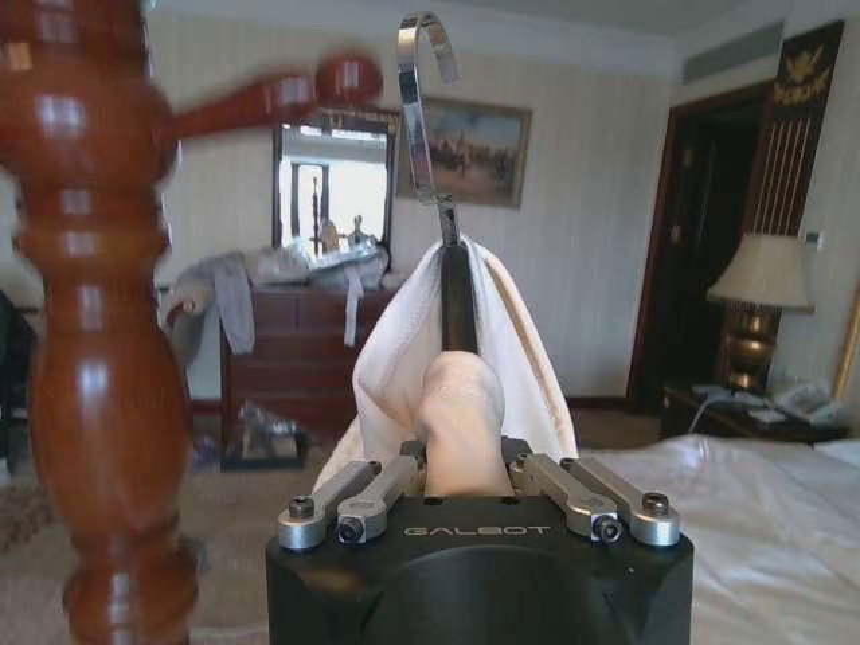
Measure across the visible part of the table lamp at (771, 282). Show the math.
Physical size ≈ 59.1 cm
Edges: (727, 355), (798, 239)
Apparent size = √((798 - 727)² + (355 - 239)²) = 136 px
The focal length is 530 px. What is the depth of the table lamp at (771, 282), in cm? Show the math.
Distance = focal length × physical size / apparent size = 530 × 59.1 / 136 = 230.3 cm
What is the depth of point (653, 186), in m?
3.61
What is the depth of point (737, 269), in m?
2.41
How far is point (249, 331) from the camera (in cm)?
276.4
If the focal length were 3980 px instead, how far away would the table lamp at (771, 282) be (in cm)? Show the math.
Distance = focal length × physical size / apparent size = 3980 × 59.1 / 136 = 1729.5 cm
